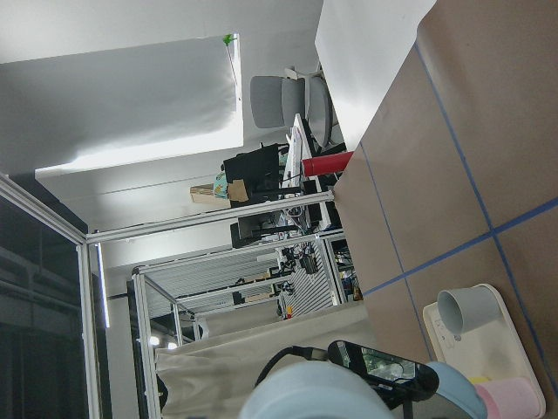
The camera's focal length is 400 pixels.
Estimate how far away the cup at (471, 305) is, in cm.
66.9
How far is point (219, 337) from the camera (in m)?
1.963
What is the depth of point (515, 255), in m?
0.630
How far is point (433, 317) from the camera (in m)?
0.927
